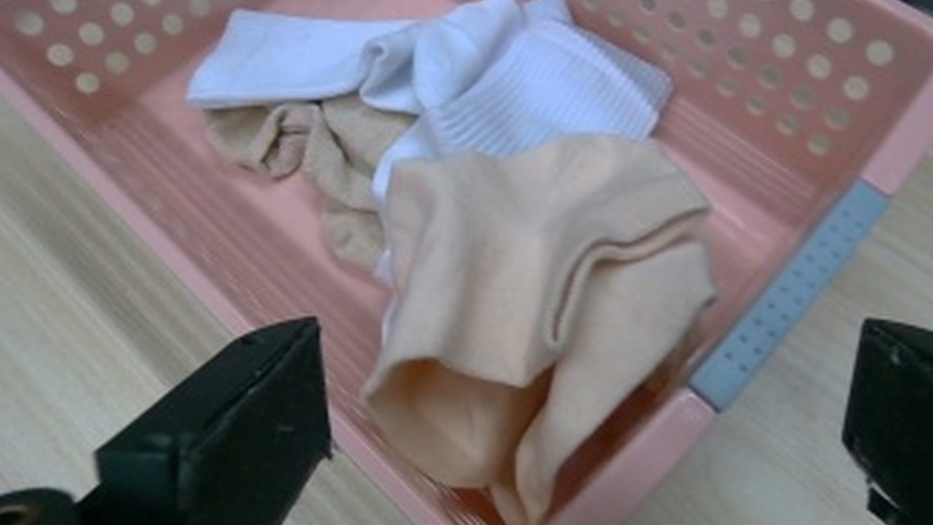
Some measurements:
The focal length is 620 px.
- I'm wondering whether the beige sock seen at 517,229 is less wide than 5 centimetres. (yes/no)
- no
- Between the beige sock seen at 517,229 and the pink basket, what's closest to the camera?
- the beige sock
